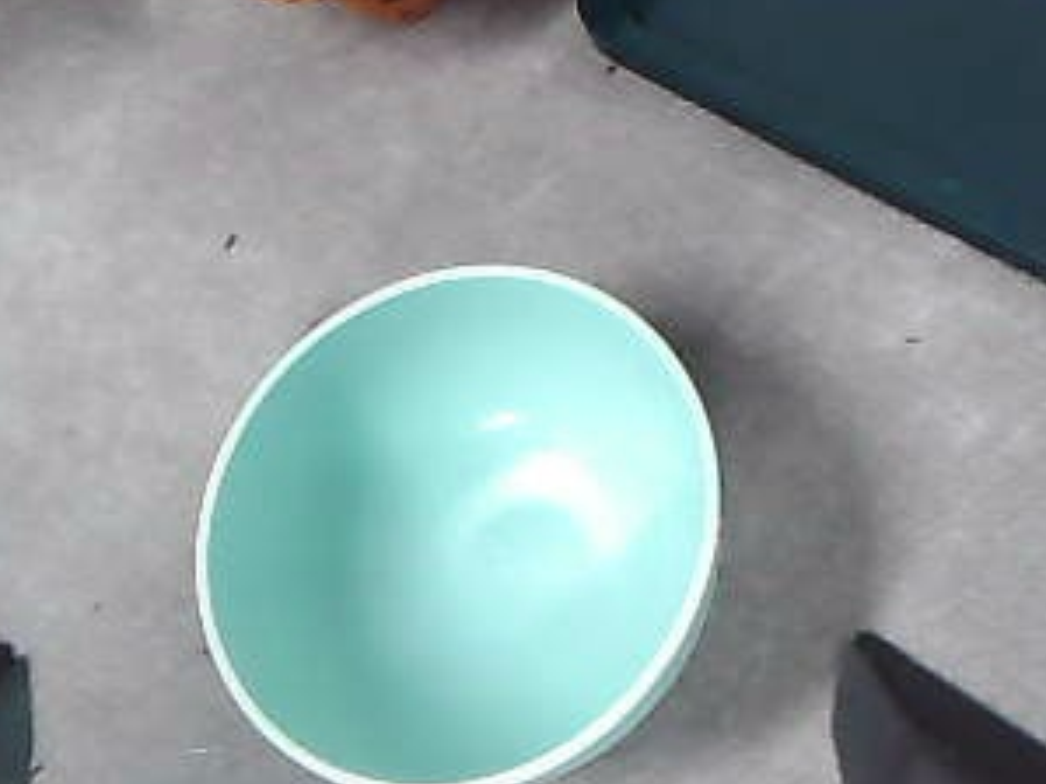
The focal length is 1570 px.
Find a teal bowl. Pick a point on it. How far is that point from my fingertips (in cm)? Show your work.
Where the fingertips would meet: at (442, 692), depth ≈ 12.3 cm
Teal bowl: at (460, 512), depth ≈ 39.3 cm
Forward = object depth − fingertip depth = 39.3 − 12.3 = 27.0 cm
Right of the fingertips ≈ 0.6 cm
Down from the fingertips ≈ 2.0 cm
Distance = √(forward² + right² + down²) = √(27.0² + 0.6² + 2.0²) = 27.1 cm
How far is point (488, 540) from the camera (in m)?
0.39
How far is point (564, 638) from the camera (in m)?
0.37
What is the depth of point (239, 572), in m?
0.35
